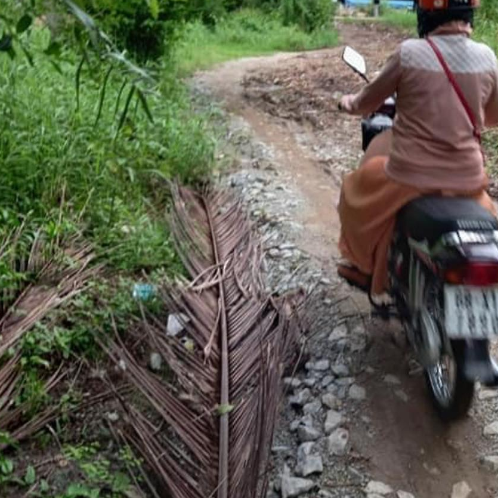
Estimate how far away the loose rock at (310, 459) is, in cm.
258.8
